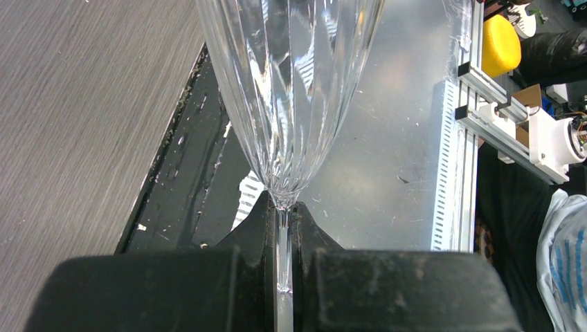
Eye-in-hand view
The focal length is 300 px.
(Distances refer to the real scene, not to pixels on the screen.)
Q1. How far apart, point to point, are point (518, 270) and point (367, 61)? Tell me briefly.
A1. Around 0.694 m.

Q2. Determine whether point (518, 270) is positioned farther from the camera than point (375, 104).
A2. yep

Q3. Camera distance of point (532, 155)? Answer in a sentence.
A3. I'd say 0.694 m.

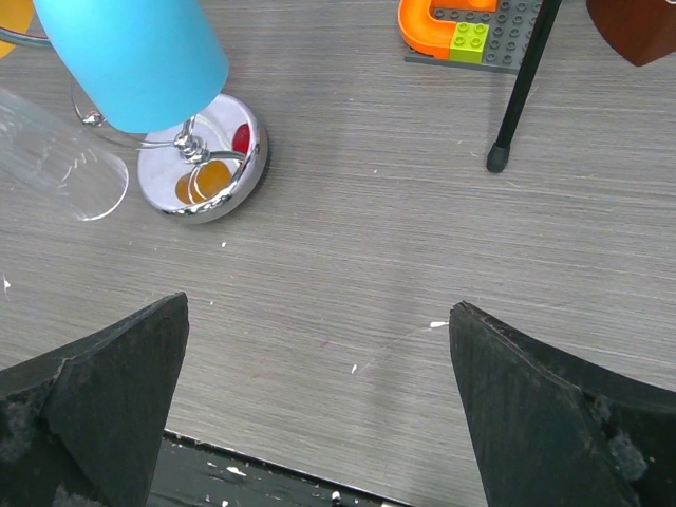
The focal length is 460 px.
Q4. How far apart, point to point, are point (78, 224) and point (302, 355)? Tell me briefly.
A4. Around 0.317 m.

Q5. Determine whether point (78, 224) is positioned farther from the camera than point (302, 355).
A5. yep

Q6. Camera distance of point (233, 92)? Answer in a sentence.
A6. I'd say 0.532 m.

